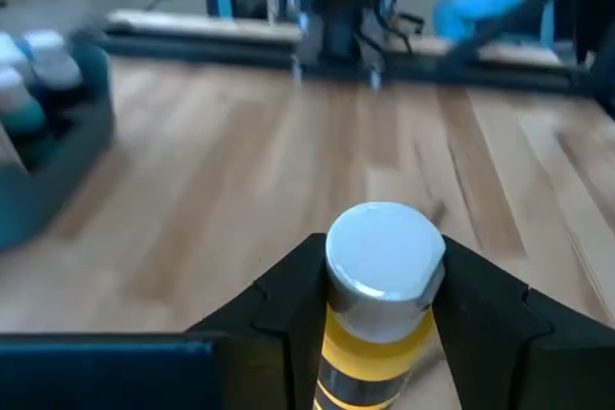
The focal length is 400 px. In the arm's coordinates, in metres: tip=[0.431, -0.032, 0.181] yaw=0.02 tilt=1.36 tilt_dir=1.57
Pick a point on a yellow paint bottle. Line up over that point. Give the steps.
Yellow paint bottle: at (370, 299)
Going straight down, the gripper lands at: (379, 260)
Offset right in the image ≈ -0.006 m
Offset up in the image ≈ -0.026 m
Image right, in the arm's axes = (cos(yaw), sin(yaw)) = (cos(0.02), sin(0.02)) = (1.000, 0.020)
Image up, in the arm's axes = (-sin(yaw), cos(yaw)) = (-0.020, 1.000)
Move = offset right × image right + offset up × image up = -0.006 × (1.000, 0.020) + (-0.026) × (-0.020, 1.000) = (-0.005, -0.026) m
New position = tip + move = (0.431, -0.032) + (-0.005, -0.026) = (0.426, -0.058) m
Length of the move = √((-0.005)² + (-0.026)²) = 0.026 m
Already lined up (within 0.02 m)? 0.026 ≥ 0.02, so no
